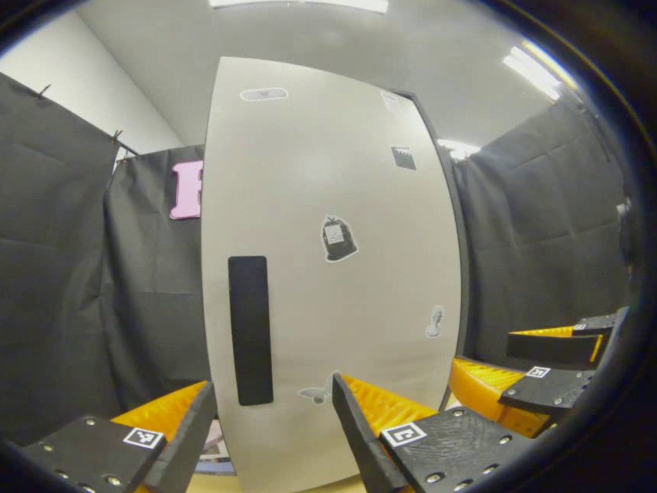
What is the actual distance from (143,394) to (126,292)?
50.5 cm

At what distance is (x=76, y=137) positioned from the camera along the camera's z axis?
536mm

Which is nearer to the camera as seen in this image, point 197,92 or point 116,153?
point 116,153

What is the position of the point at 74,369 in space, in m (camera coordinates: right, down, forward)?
(-0.848, 0.512, 0.400)

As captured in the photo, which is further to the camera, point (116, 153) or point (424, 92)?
point (424, 92)

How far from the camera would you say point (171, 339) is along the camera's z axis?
0.718m

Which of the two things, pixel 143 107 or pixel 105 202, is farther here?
pixel 143 107

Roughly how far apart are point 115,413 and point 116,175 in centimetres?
128.8

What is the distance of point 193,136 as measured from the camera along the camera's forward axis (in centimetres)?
241.7

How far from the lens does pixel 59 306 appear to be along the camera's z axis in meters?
0.434

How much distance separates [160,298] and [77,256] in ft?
1.335

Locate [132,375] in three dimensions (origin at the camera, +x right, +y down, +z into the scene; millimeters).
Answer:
(-730, 595, 612)

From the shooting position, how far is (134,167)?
0.891 metres

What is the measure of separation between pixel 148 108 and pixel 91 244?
1949 millimetres

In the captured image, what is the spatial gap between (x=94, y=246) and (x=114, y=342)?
471 millimetres

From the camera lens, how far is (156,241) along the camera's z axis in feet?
2.699

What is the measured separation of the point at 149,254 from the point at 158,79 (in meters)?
2.066

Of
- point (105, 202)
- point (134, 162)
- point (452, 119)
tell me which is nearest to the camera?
point (105, 202)

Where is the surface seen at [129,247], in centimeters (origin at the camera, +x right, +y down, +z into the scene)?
(-79.1, -0.1, 76.0)

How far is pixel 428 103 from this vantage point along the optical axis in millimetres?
2007

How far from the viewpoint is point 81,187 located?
60.5cm

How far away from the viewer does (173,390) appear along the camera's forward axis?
659mm

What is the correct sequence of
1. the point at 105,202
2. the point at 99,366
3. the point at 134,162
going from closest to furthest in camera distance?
the point at 99,366, the point at 105,202, the point at 134,162
